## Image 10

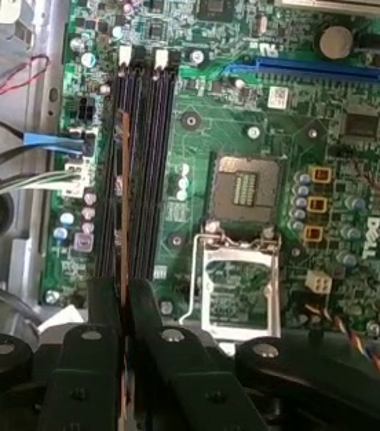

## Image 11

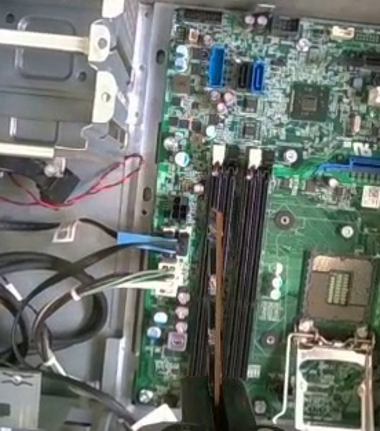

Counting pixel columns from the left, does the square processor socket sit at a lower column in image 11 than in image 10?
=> no
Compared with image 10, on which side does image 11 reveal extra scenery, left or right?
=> left
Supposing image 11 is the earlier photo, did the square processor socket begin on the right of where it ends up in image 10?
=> yes
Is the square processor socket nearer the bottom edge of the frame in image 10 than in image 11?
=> no
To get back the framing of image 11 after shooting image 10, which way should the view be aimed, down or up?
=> up
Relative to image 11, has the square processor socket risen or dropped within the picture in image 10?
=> risen
